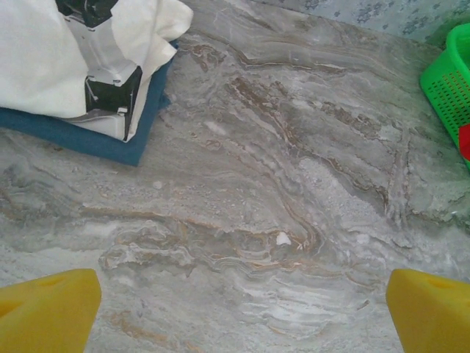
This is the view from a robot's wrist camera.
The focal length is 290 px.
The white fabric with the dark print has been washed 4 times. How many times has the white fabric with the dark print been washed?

4 times.

Is the point at 81,136 on the left or right of the gripper as seen in the photo? Tell me briefly.

Hmm, left.

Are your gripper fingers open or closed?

Open.

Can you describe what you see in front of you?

I see a grey and brown marble-patterned surface with white fabric bearing a dark print on top of something blue at the upper left. Part of a green basket with holes is at the right edge, with a bit of red beside it. My two yellow gripper fingers show at the bottom corners.

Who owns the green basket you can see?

I can't tell from the photo.

